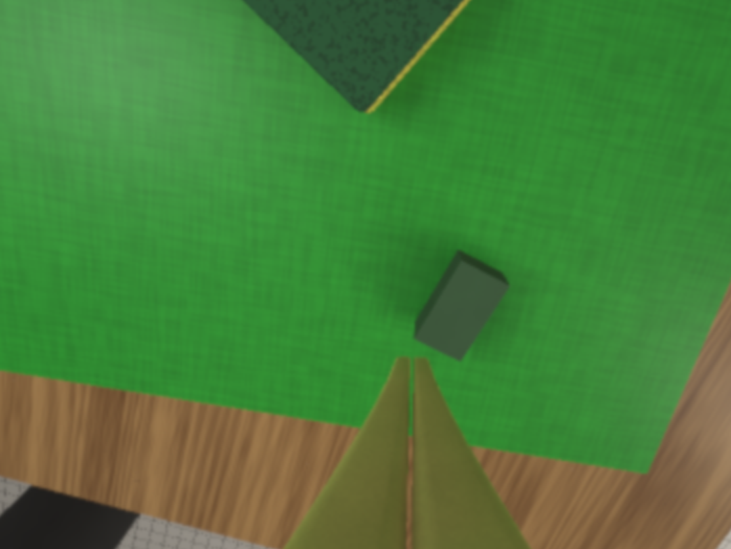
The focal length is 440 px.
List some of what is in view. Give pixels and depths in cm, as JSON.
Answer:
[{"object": "block", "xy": [459, 304], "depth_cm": 20.8}]

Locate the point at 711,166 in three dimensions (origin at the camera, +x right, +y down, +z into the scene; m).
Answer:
(0.163, -0.051, 0.189)

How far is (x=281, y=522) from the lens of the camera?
0.293 meters

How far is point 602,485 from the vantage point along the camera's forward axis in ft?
0.844

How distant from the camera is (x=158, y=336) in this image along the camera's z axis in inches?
10.01

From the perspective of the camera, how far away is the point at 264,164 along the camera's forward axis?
0.215 meters

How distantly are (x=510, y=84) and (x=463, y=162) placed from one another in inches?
1.54

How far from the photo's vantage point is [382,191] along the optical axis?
21.2 centimetres

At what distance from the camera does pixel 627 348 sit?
0.225 metres

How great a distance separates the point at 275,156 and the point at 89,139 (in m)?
0.088

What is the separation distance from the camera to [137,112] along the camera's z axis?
0.214 m

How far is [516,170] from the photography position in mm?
201

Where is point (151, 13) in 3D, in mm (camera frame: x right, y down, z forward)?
(-91, -113, 198)

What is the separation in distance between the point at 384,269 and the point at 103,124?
5.80 inches
